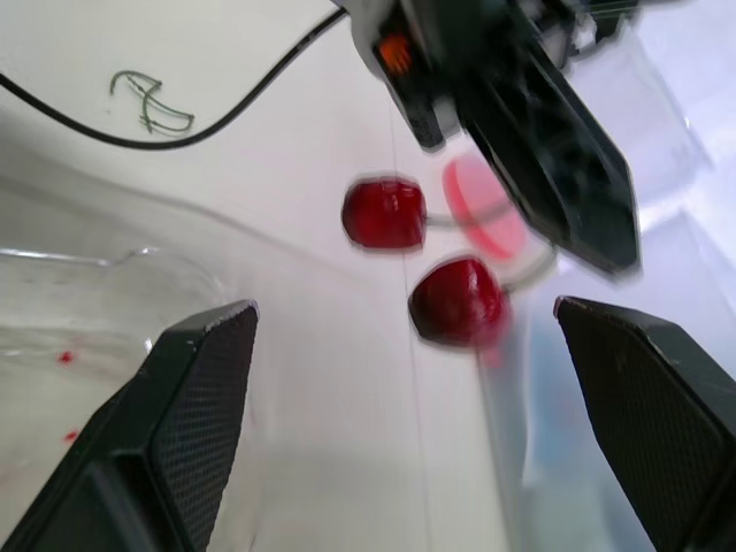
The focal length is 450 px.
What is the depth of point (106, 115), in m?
0.30
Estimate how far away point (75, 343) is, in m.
0.23
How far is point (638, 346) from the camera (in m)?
0.07
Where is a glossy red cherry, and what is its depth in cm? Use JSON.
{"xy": [458, 305], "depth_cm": 12.0}
